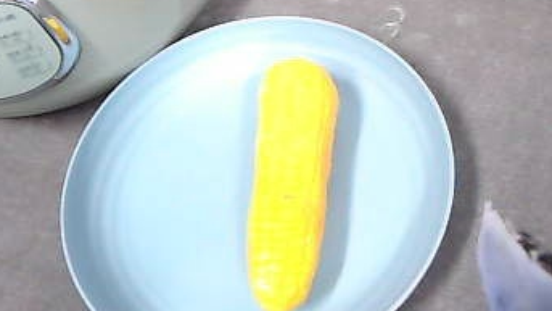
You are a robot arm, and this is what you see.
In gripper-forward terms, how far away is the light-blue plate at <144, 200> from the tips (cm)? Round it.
Still 23 cm.
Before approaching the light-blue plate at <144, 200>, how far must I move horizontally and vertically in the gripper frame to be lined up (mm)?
The gripper should go 49 mm to the left and 119 mm down.
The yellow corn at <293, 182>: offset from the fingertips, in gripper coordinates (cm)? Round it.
The TCP reaches the yellow corn at <293, 182> after a tool-frame translation of 3 cm to the right, 8 cm down and 19 cm forward.
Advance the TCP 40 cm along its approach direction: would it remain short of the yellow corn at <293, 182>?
No
